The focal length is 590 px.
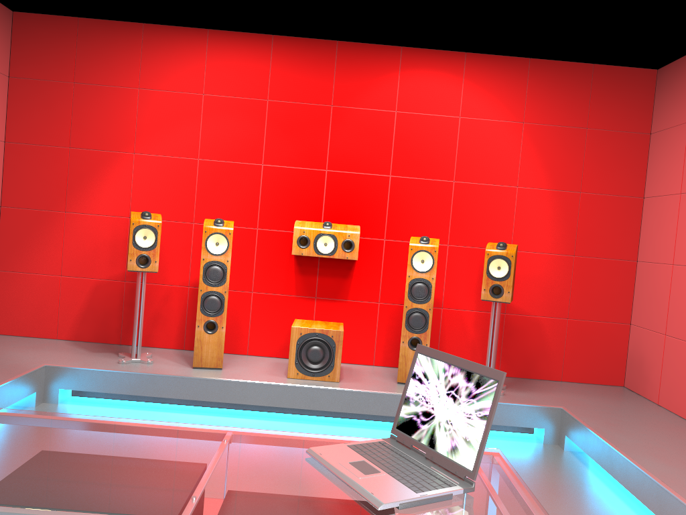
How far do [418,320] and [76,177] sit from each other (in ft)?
9.32

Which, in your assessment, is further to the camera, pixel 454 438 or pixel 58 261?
pixel 58 261

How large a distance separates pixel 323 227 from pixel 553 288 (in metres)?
1.88

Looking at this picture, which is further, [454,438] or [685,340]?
[685,340]

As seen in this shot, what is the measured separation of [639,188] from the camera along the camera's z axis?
4.66 m

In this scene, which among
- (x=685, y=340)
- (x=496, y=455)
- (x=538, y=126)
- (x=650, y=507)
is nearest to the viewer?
(x=496, y=455)

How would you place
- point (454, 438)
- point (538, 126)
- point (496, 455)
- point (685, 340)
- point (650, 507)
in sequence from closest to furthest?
1. point (454, 438)
2. point (496, 455)
3. point (650, 507)
4. point (685, 340)
5. point (538, 126)

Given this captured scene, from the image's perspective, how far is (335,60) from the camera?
4.60 metres

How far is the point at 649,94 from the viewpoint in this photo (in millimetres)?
4627

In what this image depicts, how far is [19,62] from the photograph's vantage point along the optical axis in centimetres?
457

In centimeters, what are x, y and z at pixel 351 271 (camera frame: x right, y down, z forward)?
(7, 11, 466)

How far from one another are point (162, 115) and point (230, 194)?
801 mm

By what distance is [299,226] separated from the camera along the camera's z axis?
4.43 meters

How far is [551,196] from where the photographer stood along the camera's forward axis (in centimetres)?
465

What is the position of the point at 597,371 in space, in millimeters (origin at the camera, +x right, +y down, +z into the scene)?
(2018, 901, 4715)

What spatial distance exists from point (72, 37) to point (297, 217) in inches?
87.1

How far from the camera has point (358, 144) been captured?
4.62 m

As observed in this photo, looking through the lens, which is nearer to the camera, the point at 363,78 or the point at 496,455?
the point at 496,455

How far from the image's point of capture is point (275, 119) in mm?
4610

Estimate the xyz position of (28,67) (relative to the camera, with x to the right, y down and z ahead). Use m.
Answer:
(-2.42, -1.46, 4.57)

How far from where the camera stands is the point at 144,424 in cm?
167

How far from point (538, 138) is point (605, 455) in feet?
8.00

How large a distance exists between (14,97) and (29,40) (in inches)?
17.8
